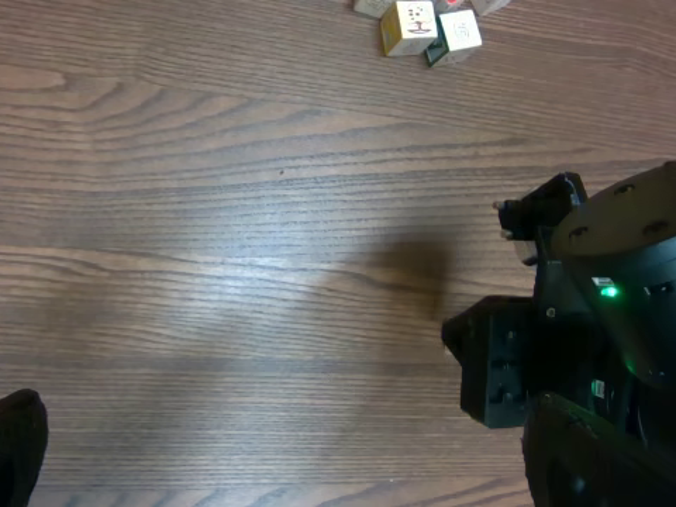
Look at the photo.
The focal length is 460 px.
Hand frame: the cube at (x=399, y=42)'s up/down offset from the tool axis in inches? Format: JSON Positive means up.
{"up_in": 2.5}
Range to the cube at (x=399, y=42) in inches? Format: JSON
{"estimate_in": 13.7}
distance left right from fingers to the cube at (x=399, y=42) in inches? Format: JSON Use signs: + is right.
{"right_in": 3.7}
